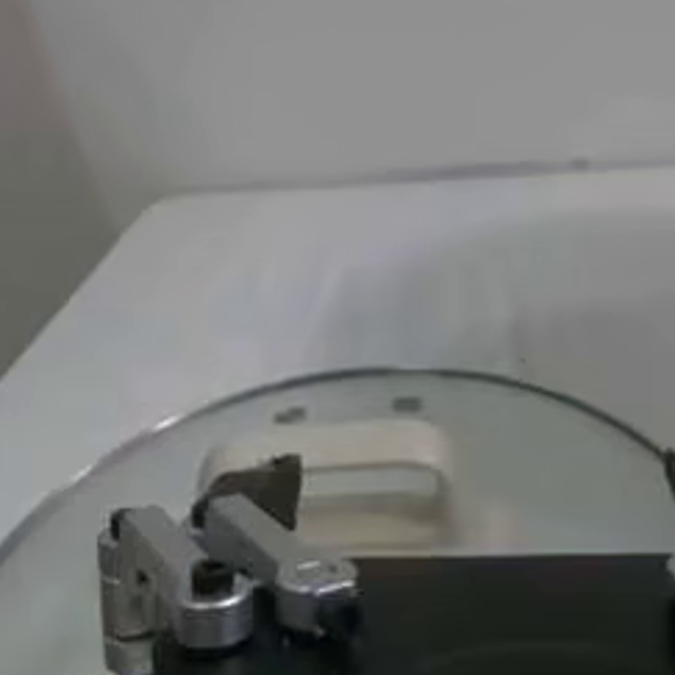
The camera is 9.8 inches above the table.
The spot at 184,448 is 0.0 inches above the table.
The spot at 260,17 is 5.1 inches above the table.
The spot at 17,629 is 0.0 inches above the table.
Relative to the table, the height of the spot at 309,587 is 6.1 inches.
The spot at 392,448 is 2.8 inches above the table.
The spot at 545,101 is 2.1 inches above the table.
